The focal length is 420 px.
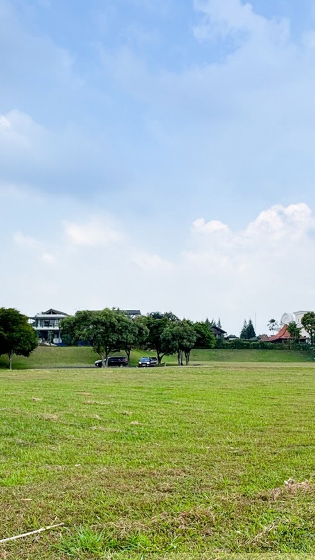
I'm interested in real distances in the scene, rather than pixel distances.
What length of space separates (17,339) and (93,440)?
38.5 metres

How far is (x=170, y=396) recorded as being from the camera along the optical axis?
44.3ft

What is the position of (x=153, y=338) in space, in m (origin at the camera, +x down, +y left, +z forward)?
(6.86, 0.48, 45.09)

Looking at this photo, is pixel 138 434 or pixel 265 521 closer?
pixel 265 521

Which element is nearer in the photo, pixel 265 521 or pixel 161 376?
pixel 265 521

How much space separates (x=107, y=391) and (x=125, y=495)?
39.4 ft

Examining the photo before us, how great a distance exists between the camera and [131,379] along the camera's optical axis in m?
23.2

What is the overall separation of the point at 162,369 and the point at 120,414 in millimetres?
27680

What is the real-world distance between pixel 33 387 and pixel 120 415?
815cm

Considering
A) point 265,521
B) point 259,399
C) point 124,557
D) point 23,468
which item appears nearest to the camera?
point 124,557

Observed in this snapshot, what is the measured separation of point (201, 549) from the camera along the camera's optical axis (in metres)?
2.68

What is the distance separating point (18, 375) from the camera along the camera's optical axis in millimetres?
26001

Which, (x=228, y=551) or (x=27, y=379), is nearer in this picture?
(x=228, y=551)

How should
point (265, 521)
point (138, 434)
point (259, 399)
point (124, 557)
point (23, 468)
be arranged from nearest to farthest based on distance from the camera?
point (124, 557)
point (265, 521)
point (23, 468)
point (138, 434)
point (259, 399)

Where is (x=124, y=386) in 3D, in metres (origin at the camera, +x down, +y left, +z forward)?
(4.80, 1.44, 17.82)

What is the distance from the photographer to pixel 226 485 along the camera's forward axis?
4120 mm

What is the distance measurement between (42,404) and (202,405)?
13.8 feet

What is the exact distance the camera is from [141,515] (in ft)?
10.9

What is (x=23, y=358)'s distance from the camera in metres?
49.4

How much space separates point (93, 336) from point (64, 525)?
37332mm

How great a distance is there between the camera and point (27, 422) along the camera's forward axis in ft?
25.3

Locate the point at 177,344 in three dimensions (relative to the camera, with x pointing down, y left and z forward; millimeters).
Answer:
(7206, -2115, 43354)

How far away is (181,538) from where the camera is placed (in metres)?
2.88
